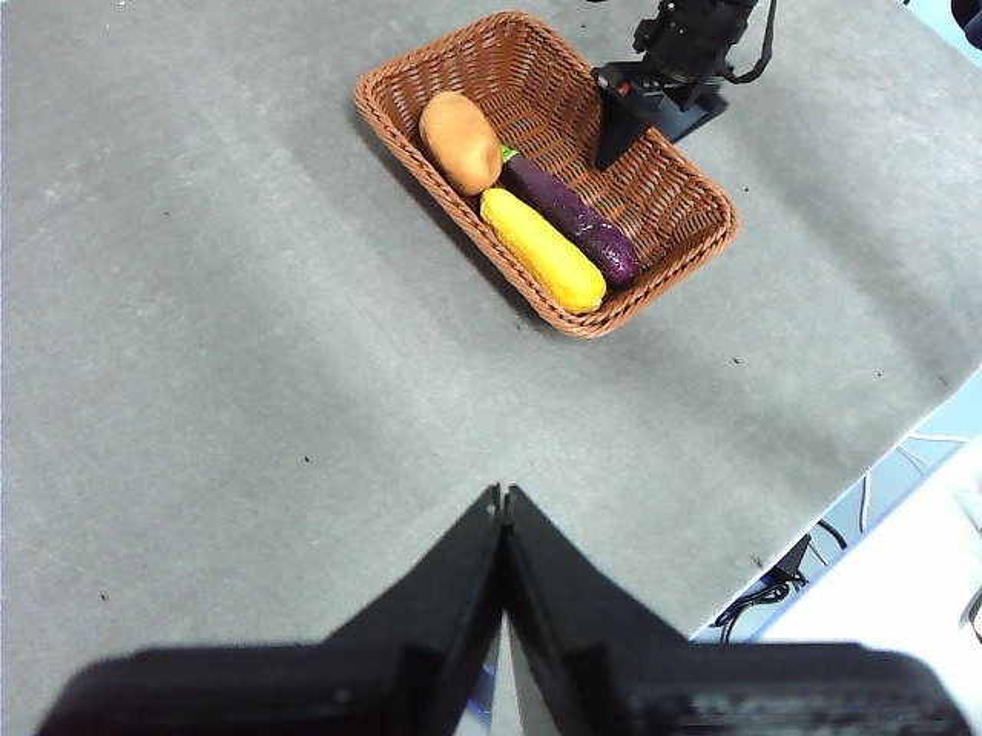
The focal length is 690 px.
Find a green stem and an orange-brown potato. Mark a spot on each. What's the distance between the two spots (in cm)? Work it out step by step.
Green stem: at (508, 154), depth ≈ 59.3 cm
Orange-brown potato: at (459, 143), depth ≈ 56.6 cm
Offset across the image ≈ 4.0 cm
Depth offset = 59.3 - 56.6 = 2.7 cm
Distance = sqrt(offset across the image^2 + depth offset^2) = sqrt(4.0^2 + 2.7^2) = 4.8 cm
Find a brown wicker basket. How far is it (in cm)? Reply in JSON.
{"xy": [645, 284], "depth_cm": 51.9}
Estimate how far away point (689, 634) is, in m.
0.475
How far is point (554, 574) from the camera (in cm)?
9.4
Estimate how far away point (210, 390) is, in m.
0.506
